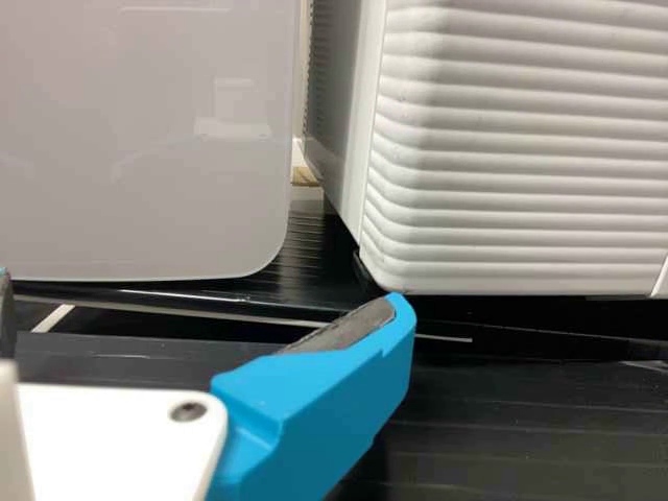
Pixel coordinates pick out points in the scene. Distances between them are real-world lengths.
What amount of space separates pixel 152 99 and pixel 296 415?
0.644 feet

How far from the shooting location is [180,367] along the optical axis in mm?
245

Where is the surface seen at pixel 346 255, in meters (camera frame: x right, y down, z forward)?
(0.009, 0.004, 0.357)

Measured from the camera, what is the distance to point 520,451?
8.29 inches

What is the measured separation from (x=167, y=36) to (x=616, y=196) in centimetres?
22.5

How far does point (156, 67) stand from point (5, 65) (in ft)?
0.222

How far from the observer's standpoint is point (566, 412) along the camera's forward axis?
238 mm

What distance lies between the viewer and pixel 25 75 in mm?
219

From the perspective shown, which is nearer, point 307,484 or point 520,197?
point 307,484

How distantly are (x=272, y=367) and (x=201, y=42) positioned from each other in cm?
18.1

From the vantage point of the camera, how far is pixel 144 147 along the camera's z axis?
239 millimetres

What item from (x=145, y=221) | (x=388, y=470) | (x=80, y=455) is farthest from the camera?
(x=145, y=221)

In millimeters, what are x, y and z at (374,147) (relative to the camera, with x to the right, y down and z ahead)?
(21, -52, 239)

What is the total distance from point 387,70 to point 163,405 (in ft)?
0.614

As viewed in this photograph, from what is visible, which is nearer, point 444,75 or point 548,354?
point 444,75

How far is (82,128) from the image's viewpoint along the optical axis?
9.14 inches

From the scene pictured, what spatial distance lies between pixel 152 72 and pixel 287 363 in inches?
7.19

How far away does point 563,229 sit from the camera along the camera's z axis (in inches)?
9.18

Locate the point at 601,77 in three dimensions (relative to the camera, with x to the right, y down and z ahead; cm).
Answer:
(11.5, -7.4, 20.3)

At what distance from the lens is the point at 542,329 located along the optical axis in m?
0.286

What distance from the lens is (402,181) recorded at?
21.5 cm

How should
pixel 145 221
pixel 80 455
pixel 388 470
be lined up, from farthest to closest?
pixel 145 221
pixel 388 470
pixel 80 455

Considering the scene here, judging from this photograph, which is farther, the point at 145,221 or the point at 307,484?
the point at 145,221
